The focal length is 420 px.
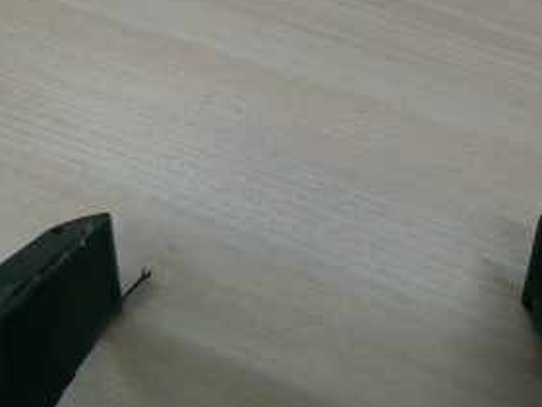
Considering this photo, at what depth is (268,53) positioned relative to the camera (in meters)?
0.129

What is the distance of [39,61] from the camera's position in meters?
0.130

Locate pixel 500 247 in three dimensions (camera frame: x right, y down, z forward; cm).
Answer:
(5.9, 1.1, 10.5)

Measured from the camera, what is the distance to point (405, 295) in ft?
0.330

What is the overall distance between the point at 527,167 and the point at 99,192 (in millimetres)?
116

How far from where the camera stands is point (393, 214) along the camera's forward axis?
0.109 m

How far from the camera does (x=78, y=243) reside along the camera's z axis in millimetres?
72

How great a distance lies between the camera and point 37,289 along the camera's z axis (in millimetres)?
62

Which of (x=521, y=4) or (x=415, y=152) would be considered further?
(x=521, y=4)

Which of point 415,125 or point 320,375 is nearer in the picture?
point 320,375

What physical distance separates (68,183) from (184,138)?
0.107ft

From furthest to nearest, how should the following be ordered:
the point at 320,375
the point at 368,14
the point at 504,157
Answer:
the point at 368,14 > the point at 504,157 > the point at 320,375

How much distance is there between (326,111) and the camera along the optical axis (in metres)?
0.120

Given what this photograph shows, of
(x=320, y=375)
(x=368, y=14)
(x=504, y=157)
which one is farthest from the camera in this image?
(x=368, y=14)

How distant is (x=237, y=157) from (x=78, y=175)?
0.042 metres

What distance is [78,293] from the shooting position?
0.071m

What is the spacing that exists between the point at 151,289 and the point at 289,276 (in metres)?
0.033

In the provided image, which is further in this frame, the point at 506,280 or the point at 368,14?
the point at 368,14

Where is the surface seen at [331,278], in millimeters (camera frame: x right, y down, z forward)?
(15, 18, 101)

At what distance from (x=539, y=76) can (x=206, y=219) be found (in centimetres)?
10.9

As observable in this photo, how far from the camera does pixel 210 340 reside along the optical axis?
9.6 cm

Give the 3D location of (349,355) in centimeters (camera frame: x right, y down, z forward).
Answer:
(1.8, 3.5, 9.6)

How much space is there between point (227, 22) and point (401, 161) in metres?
0.071
